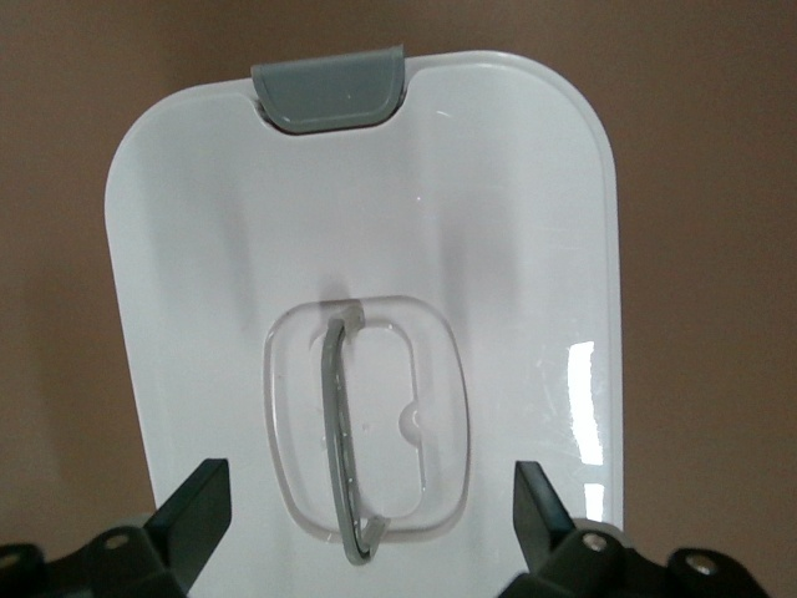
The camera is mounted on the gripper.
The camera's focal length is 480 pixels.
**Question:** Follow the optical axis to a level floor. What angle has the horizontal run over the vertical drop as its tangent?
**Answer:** 10°.

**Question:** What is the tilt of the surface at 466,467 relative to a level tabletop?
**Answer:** 13°.

